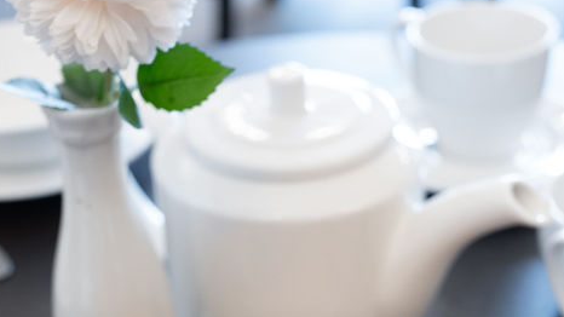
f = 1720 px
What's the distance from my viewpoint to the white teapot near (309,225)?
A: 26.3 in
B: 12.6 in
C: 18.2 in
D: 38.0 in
A
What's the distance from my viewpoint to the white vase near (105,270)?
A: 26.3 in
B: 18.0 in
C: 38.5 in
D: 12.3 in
A
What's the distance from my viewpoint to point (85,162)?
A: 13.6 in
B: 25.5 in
B
